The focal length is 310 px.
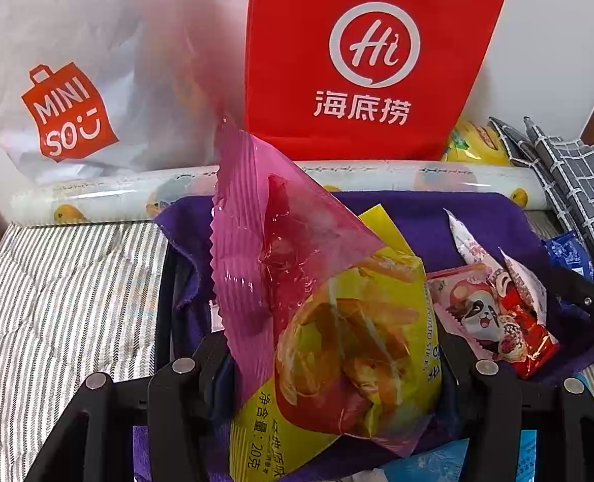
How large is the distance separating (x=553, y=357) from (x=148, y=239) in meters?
0.372

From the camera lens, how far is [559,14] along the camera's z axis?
10.12 inches

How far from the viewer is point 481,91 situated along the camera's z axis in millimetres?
379

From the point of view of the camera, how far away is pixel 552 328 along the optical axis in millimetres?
204

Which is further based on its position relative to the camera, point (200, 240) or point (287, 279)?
point (200, 240)

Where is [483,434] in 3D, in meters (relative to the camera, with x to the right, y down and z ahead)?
(0.038, 0.043, 0.049)

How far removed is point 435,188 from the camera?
0.284 metres

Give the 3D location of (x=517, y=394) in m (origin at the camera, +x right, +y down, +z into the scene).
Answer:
(0.053, 0.040, 0.057)

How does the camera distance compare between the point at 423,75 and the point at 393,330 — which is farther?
the point at 423,75

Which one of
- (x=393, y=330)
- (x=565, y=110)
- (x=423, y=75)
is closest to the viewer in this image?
(x=393, y=330)

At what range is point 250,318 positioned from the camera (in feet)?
0.283

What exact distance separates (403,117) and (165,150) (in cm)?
23.5

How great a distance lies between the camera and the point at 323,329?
74 mm

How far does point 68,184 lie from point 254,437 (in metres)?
0.285

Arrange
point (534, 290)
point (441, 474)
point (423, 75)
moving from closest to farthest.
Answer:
point (441, 474) → point (534, 290) → point (423, 75)

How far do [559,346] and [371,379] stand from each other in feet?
0.782

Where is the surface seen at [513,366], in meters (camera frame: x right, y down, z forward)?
(0.146, 0.090, 0.166)

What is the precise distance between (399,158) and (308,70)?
0.141m

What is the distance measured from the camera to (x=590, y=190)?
0.324 metres

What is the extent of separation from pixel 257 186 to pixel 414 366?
2.62 inches

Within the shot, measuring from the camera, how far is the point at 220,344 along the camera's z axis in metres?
0.092

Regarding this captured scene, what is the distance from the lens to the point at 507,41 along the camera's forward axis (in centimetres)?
31.2
